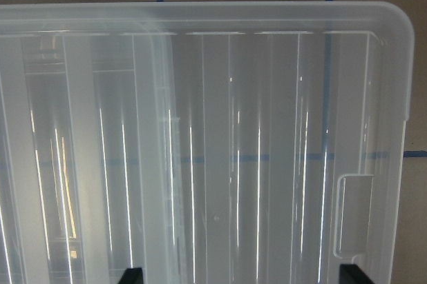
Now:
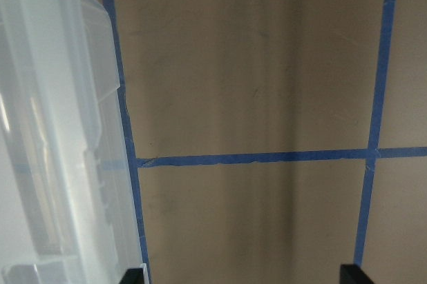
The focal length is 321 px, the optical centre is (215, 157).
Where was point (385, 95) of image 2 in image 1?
[329, 119]
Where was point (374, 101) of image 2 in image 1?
[323, 123]
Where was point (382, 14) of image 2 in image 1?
[323, 71]
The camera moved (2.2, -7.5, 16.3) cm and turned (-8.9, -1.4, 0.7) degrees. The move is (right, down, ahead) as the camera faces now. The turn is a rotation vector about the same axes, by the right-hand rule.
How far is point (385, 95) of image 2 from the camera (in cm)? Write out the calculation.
In image 1: (329, 119)
Lens distortion: small
With the camera's turn undone = (329, 119) rotated by (8.9, 1.4, -0.7) degrees = (341, 65)
Parallax in x = 341 - 385 = -44 px
Pixels from centre = 341 - 215 = 126 px
Depth = (focal length * move right - pixels from centre * move ahead) / parallax = (321 * 2.2 - 126 * 16.3) / (-44) = (706.2 - 2053.8) / (-44) = -1347.6 / (-44) = 30.6 cm
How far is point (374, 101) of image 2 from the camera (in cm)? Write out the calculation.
In image 1: (323, 123)
Lens distortion: small
With the camera's turn undone = (323, 123) rotated by (8.9, 1.4, -0.7) degrees = (334, 69)
Parallax in x = 334 - 374 = -40 px
Pixels from centre = 334 - 215 = 119 px
Depth = (focal length * move right - pixels from centre * move ahead) / parallax = (321 * 2.2 - 119 * 16.3) / (-40) = (706.2 - 1939.7) / (-40) = -1233.5 / (-40) = 30.8 cm
